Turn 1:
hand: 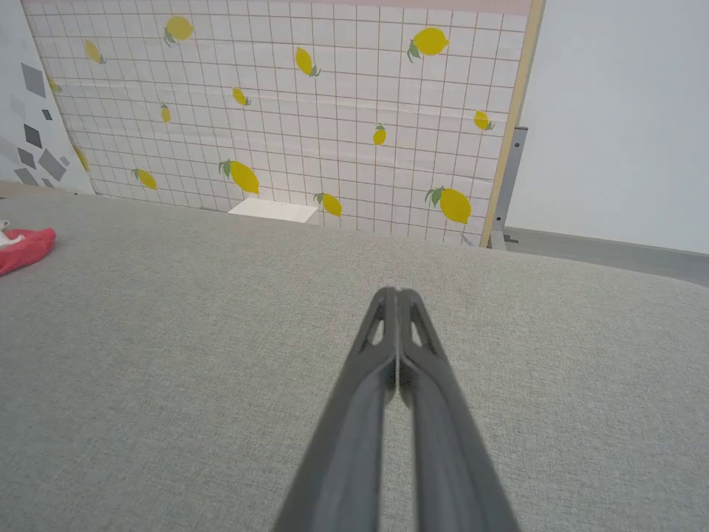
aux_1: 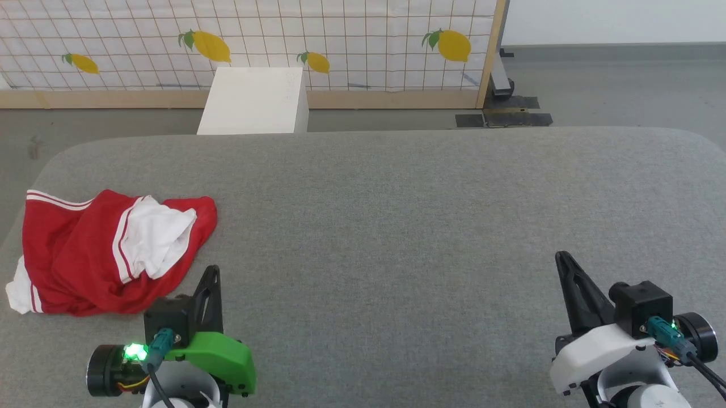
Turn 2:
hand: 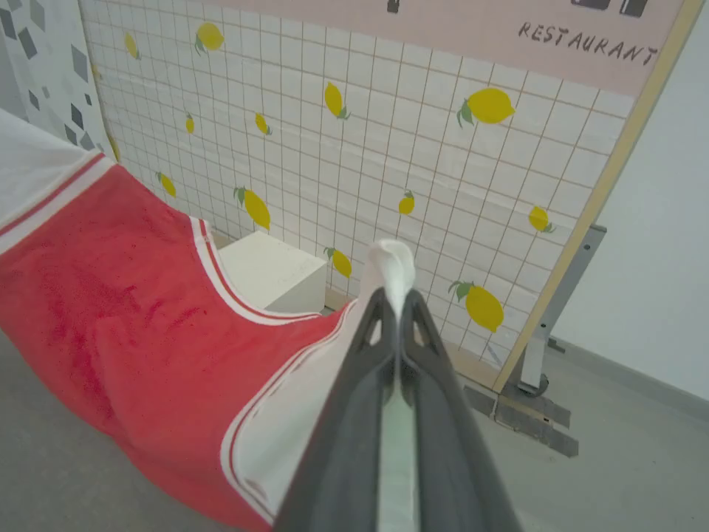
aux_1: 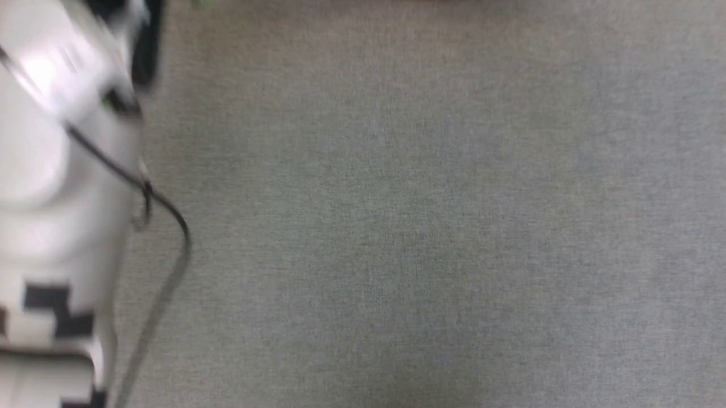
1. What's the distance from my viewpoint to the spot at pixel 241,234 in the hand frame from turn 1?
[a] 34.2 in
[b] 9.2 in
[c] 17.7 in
[c]
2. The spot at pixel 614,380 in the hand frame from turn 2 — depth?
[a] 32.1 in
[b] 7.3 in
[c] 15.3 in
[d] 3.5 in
[a]
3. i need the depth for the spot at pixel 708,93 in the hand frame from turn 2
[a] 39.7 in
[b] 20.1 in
[b]
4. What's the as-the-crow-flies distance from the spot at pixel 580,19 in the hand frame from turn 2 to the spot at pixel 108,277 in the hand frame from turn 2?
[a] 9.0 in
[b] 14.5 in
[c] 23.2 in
[c]
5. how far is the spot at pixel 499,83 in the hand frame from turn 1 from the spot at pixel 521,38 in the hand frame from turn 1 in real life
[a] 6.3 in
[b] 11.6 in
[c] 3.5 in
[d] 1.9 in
[c]
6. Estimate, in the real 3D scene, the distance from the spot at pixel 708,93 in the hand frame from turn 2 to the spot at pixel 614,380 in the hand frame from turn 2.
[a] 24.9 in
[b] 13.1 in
[a]
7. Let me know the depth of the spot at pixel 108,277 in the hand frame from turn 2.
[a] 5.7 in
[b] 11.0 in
[b]
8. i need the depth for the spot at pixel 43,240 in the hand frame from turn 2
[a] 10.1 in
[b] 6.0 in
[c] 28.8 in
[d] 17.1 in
[a]
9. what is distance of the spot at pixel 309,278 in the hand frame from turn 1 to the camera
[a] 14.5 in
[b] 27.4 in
[a]
